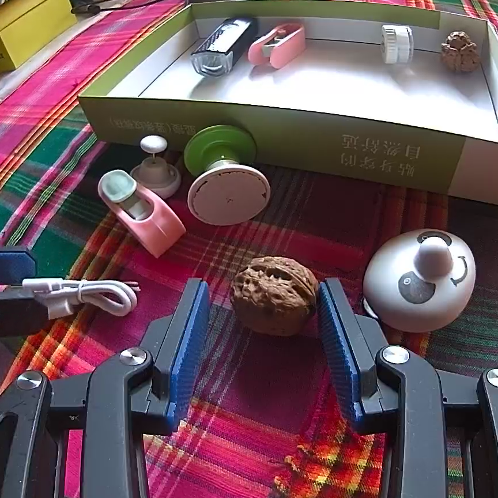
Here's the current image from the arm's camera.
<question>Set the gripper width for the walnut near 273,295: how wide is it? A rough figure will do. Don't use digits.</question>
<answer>Twenty-eight millimetres</answer>
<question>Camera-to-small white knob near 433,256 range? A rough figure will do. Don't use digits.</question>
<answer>One hundred three millimetres</answer>
